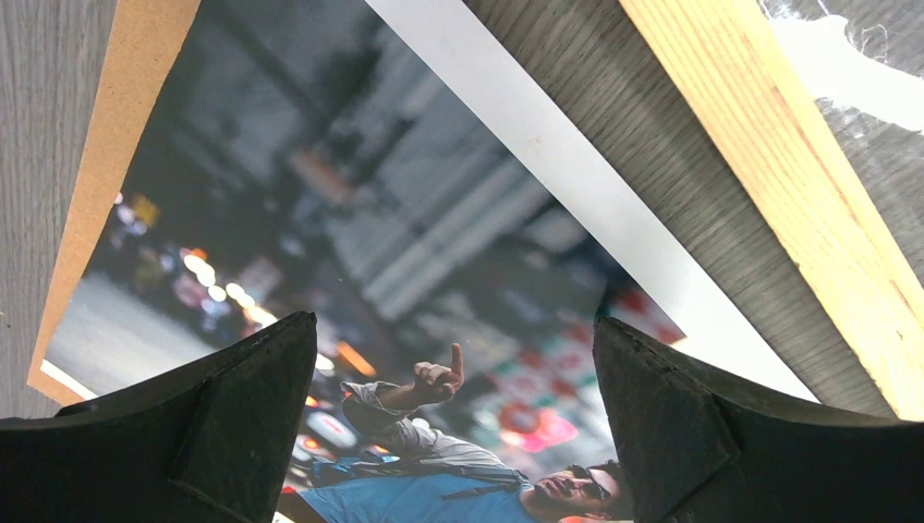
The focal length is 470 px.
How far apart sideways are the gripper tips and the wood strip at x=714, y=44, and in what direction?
Right by 0.058 m
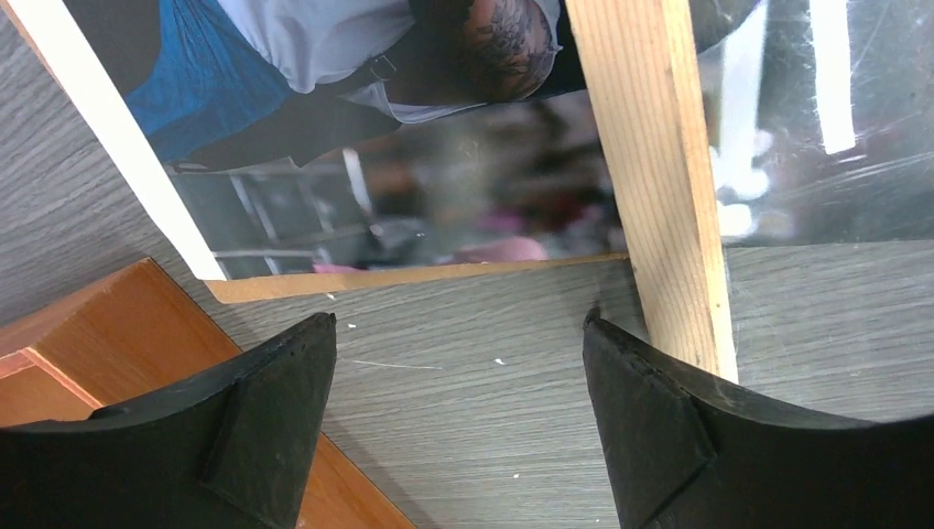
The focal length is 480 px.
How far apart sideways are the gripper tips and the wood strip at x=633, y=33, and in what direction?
Right by 0.035 m
